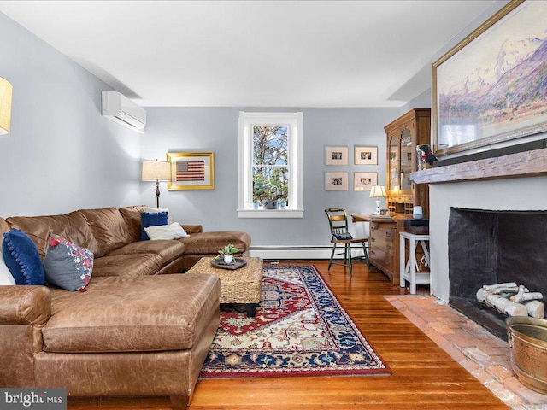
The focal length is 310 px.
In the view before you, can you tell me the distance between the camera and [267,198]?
17.7ft

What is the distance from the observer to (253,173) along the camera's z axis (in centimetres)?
538

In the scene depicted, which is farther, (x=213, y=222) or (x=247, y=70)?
(x=213, y=222)

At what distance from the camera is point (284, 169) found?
540 centimetres

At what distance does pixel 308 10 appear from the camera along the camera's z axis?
2488 mm

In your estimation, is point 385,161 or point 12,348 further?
point 385,161

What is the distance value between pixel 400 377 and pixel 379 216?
8.35ft

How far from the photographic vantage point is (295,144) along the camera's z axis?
530 centimetres

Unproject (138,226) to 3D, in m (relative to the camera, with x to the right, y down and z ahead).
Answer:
(-1.85, 0.30, 4.24)

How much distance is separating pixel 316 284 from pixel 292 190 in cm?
206

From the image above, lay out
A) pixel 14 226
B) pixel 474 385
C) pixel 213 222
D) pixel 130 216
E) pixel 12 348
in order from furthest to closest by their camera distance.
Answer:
pixel 213 222
pixel 130 216
pixel 14 226
pixel 474 385
pixel 12 348

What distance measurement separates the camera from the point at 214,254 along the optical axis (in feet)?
13.1

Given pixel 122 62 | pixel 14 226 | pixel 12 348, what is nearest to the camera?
pixel 12 348

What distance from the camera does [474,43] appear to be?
2.59m

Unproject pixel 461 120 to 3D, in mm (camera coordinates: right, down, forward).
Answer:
(1684, -763, 2787)

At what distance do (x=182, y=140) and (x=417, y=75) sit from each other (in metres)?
3.61

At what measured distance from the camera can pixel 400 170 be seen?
4414 millimetres

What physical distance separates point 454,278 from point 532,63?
179 centimetres

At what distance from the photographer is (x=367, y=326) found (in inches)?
99.5

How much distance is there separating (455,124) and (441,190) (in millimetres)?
635

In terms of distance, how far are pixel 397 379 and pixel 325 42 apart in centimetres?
287

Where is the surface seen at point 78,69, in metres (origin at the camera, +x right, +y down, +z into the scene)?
(-2.23, -1.55, 3.55)

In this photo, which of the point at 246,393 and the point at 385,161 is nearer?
the point at 246,393
